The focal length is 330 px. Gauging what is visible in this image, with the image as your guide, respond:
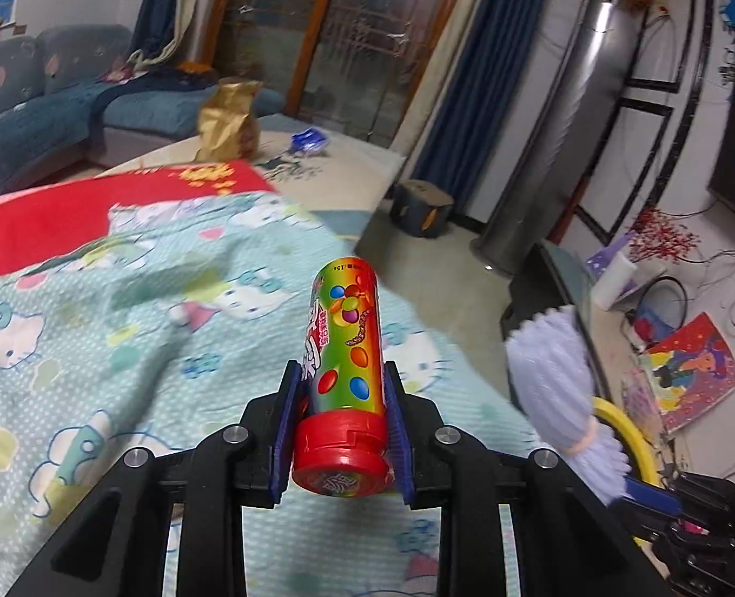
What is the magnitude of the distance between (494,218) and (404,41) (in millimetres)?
1338

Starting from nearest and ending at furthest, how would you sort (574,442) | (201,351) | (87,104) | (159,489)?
(159,489), (574,442), (201,351), (87,104)

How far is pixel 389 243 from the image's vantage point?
5.504ft

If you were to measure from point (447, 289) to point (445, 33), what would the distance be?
1.440 m

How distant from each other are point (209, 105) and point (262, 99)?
1110mm

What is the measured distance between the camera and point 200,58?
178.1 centimetres

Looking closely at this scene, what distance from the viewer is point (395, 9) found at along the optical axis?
1.592 m

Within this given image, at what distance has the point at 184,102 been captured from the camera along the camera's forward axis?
1193mm

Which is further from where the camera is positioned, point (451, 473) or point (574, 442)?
point (574, 442)

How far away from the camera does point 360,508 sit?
0.180 meters

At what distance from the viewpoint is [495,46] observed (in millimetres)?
1367

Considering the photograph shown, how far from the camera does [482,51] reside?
140.1cm

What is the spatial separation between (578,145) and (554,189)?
0.980 ft

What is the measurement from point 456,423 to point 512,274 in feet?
5.866

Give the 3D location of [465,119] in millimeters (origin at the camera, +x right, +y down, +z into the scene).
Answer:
(576, -1011, 1640)

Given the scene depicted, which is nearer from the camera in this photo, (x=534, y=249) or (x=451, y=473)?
(x=451, y=473)

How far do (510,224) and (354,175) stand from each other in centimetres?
106.1

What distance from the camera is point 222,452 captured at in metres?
0.064

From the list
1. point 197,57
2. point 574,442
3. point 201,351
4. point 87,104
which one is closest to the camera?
point 574,442

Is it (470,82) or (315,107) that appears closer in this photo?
(470,82)

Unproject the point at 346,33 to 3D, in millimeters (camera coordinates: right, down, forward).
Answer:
(-104, -1812, 1744)

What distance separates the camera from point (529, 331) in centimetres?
14.3

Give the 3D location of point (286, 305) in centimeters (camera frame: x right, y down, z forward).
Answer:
(-6.7, 0.6, 26.8)
